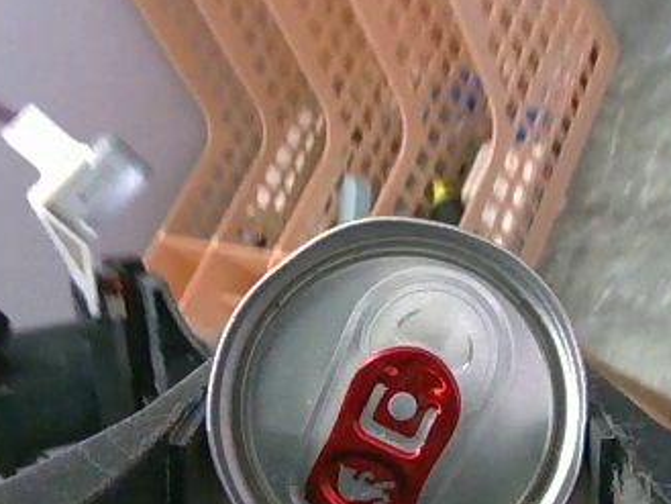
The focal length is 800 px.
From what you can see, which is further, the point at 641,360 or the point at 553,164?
the point at 553,164

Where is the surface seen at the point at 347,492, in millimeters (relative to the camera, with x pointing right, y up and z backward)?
(2, -34, -112)

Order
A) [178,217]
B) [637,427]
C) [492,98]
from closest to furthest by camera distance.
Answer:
[637,427] → [492,98] → [178,217]

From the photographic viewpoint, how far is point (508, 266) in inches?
4.54

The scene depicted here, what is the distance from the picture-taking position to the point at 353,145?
2.151 feet

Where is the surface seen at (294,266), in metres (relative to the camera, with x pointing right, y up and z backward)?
(-0.005, -0.002, -0.115)

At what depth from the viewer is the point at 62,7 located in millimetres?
699

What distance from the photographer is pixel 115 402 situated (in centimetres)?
34.9

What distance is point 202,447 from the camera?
0.107 metres

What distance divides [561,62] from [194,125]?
0.371m

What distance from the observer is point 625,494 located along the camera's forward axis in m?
0.090

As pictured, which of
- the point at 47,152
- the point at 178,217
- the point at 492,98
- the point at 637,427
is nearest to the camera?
the point at 637,427

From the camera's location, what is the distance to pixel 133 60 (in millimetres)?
743

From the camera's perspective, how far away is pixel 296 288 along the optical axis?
0.115m

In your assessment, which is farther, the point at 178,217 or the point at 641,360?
the point at 178,217

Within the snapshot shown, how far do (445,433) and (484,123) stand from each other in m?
0.552

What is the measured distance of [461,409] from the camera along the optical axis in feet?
0.371

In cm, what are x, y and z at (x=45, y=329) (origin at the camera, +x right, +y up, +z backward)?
(-12.3, -3.4, -36.2)

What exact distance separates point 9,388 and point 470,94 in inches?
16.04

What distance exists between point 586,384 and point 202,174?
0.664 metres

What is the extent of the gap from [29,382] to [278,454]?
26.0cm

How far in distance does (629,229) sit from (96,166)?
352mm

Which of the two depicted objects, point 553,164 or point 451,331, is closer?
point 451,331
